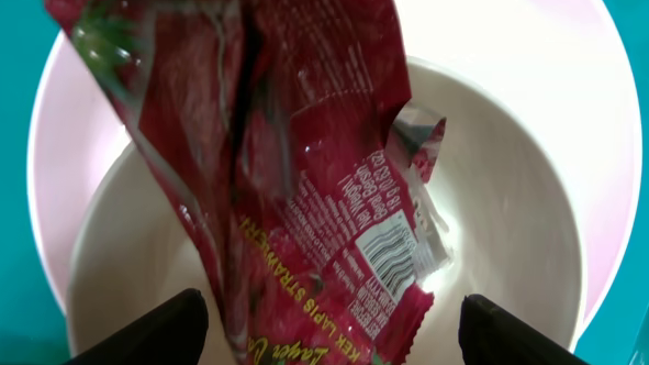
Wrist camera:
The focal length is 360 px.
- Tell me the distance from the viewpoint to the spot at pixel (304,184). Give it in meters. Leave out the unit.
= 0.089
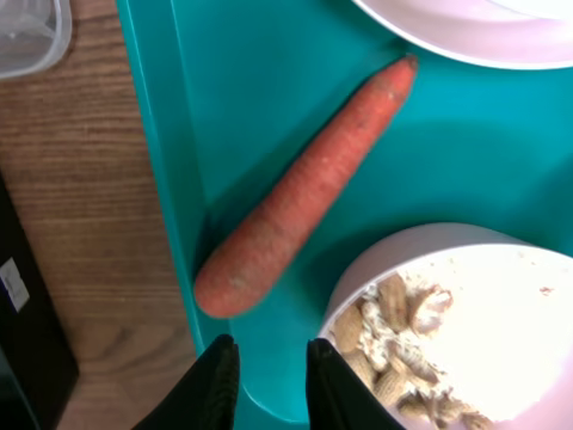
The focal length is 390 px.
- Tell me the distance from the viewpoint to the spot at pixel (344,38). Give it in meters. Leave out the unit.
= 0.148
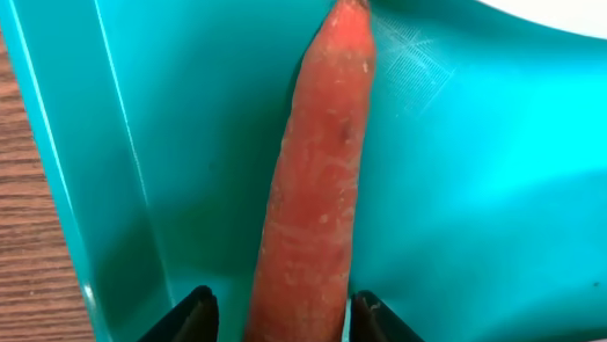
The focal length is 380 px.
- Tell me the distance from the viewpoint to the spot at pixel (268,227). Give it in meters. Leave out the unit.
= 0.083
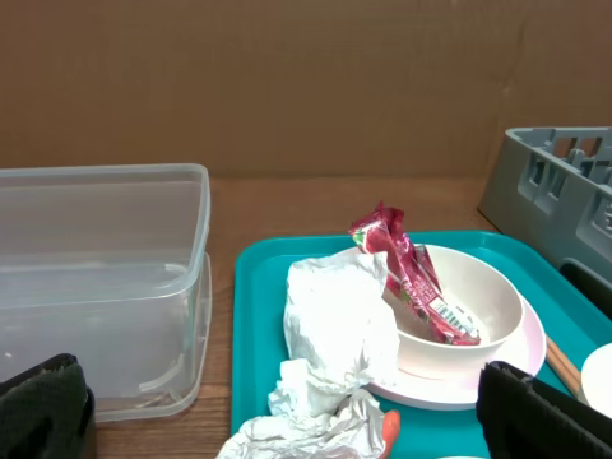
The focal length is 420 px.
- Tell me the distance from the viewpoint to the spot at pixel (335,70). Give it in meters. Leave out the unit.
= 0.553
